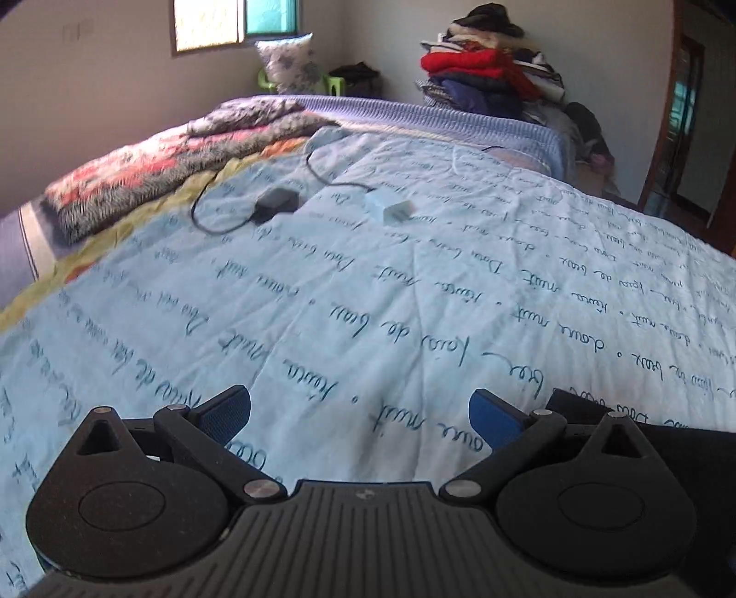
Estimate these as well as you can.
Input: Give me the range from the camera to point (590, 390).
A: 34.9 centimeters
B: 21.6 centimeters
C: 13.4 centimeters
Output: B
Input: Is point (292, 41) nearer than 400 centimeters to the camera or not?
A: Yes
B: No
Output: A
Input: Now find how far point (401, 341) is from point (590, 390).
A: 49.6 centimeters
B: 33.7 centimeters
C: 22.9 centimeters
D: 15.6 centimeters
Output: D
Input: Who is nearer to the camera, point (208, 181) or point (219, 60)?
A: point (219, 60)
B: point (208, 181)
Output: B
Input: Give the depth of point (488, 344) relative to the camera.
A: 171.4 centimeters
B: 25.1 centimeters
C: 90.4 centimeters
D: 47.7 centimeters
Output: B
Input: How far does the camera sit from point (77, 227)?
A: 104.1 centimeters
B: 50.6 centimeters
Output: B
